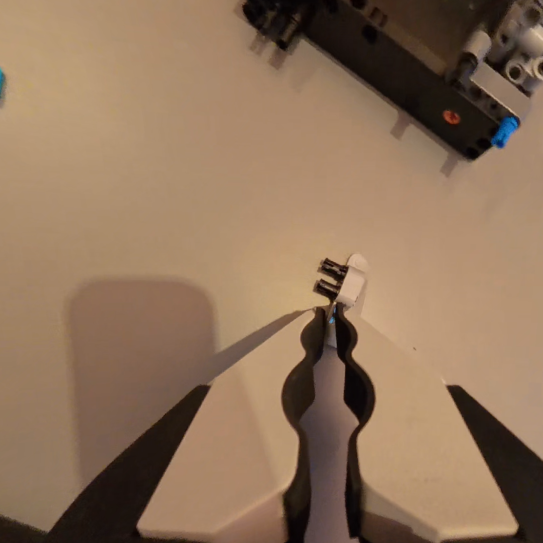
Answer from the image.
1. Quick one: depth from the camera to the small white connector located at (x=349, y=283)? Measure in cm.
14.9 cm
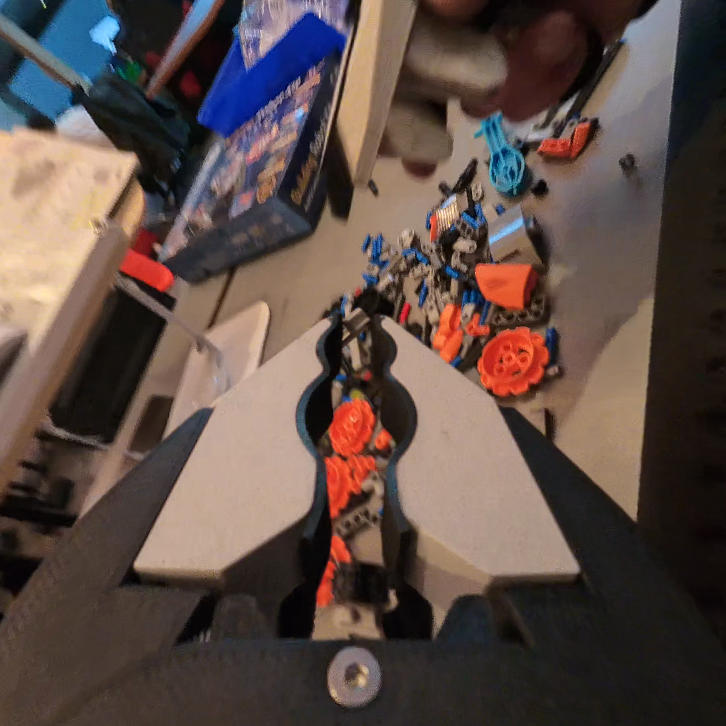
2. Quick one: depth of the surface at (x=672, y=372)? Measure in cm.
18.8 cm
